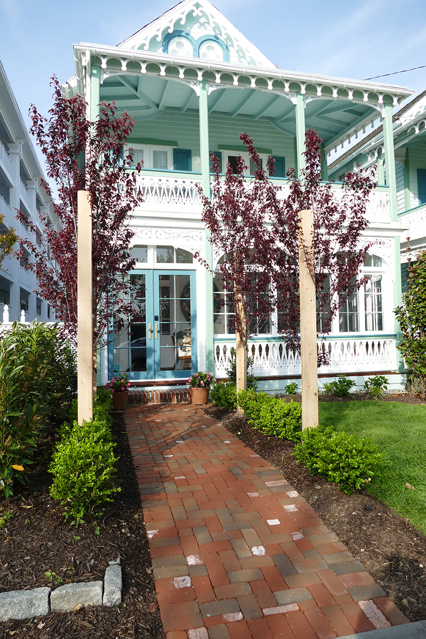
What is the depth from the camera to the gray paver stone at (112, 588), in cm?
235.2
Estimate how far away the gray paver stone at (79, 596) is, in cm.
227.0
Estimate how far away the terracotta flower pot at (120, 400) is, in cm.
748.0
